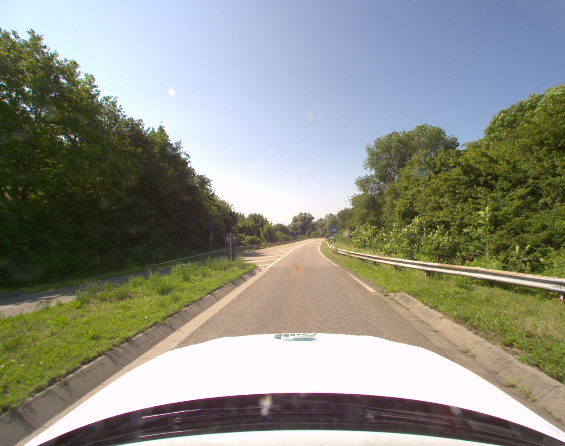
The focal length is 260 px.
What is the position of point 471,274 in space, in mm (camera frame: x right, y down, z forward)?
(5781, 1561, 7717)

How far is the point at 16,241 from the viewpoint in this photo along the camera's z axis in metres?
14.0

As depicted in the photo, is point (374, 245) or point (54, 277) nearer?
point (54, 277)

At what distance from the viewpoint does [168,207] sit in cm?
2529

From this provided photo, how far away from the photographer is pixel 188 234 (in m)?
28.3

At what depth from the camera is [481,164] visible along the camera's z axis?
1417cm

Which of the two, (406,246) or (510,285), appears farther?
(406,246)

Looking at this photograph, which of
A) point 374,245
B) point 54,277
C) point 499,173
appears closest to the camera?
point 499,173

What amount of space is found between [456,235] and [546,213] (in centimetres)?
458

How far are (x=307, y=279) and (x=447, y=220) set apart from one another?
31.0 ft

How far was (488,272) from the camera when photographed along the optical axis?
7.18 m

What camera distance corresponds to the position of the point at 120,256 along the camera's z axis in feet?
59.2

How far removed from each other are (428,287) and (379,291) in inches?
49.9

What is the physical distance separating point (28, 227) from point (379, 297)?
18.5m

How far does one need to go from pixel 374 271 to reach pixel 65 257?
54.1 ft

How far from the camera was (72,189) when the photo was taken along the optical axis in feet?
53.8

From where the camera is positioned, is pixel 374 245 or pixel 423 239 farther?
pixel 374 245

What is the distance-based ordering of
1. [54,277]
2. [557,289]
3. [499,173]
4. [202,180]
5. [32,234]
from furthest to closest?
[202,180], [32,234], [54,277], [499,173], [557,289]

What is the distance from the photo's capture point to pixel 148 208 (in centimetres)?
2258

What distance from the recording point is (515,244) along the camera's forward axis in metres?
9.97

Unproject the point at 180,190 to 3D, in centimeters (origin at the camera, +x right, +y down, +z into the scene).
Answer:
(-977, -306, 2555)

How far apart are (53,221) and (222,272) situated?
14.1 m

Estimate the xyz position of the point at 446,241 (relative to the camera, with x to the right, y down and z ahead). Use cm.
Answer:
(877, 100, 1360)
